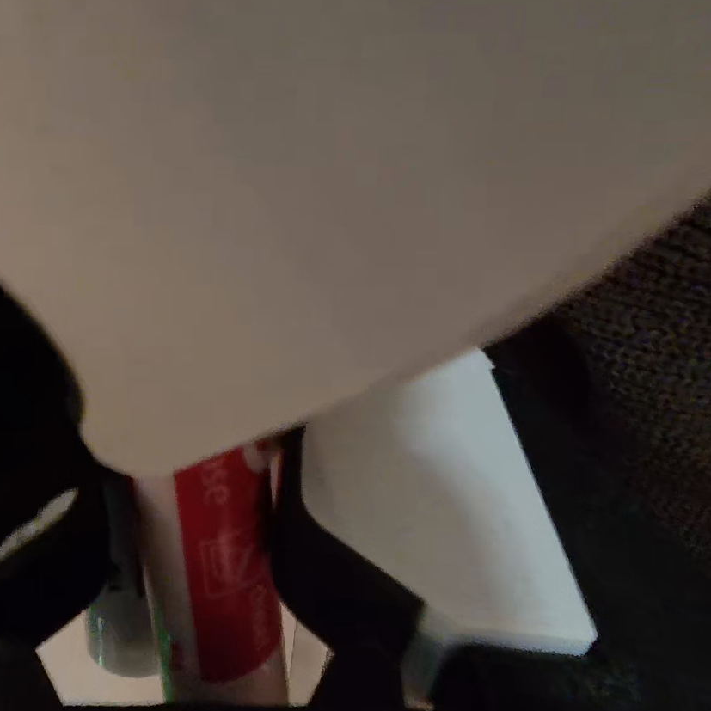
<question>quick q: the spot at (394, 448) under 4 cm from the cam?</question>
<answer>no</answer>
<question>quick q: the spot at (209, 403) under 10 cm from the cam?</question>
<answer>yes</answer>
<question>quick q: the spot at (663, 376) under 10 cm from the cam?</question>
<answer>no</answer>
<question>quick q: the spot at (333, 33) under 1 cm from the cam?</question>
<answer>no</answer>
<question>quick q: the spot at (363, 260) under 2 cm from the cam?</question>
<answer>no</answer>
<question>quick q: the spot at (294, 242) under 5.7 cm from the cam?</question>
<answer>yes</answer>
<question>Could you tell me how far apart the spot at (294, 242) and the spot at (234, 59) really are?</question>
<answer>1.2 cm</answer>
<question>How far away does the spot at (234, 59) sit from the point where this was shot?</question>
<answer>2.9 cm</answer>
